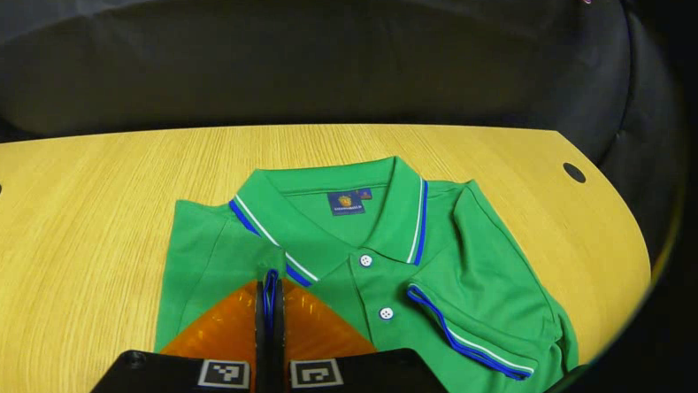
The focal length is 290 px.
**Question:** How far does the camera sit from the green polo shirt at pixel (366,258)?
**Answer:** approximately 19.1 cm

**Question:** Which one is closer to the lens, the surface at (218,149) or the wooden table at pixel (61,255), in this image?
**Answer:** the wooden table at pixel (61,255)

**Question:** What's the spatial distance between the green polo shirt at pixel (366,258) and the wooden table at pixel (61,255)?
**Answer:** approximately 23.4 cm

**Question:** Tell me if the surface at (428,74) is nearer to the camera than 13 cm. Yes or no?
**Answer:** no

